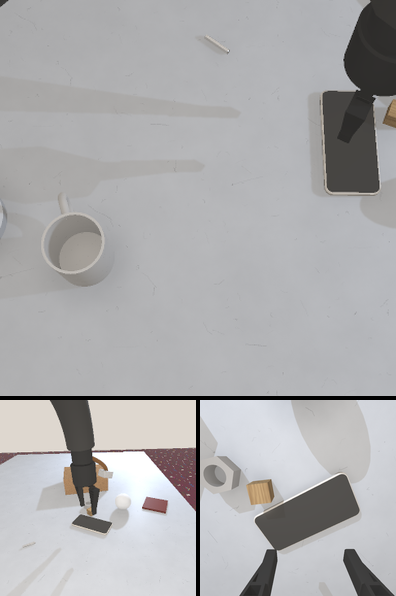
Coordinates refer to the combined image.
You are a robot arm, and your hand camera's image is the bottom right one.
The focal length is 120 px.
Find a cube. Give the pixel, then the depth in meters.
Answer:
[260,491], 0.139 meters

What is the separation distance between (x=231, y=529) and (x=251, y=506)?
0.049 m

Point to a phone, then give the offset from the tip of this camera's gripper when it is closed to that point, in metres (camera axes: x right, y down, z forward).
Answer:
(308, 512), offset (0.004, -0.034, 0.054)

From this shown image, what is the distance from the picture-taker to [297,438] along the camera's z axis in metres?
0.145

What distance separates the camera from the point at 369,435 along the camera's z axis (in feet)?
0.481

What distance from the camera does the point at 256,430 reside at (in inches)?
5.54

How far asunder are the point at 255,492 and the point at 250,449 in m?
0.054

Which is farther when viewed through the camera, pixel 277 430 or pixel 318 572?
pixel 318 572

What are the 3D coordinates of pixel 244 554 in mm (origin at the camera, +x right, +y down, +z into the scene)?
(-88, 93, 197)

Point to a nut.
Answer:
(211, 478)

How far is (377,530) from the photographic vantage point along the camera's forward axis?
7.51 inches

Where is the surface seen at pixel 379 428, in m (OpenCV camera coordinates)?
(0.099, -0.083, 0.145)

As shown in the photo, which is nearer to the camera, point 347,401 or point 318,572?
point 347,401

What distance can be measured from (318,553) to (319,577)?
55mm

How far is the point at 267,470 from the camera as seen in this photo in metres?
0.155

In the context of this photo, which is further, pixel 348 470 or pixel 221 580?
pixel 221 580

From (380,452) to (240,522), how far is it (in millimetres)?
215

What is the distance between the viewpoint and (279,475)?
15.8cm

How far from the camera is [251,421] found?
5.41 inches

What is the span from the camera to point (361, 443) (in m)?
0.149
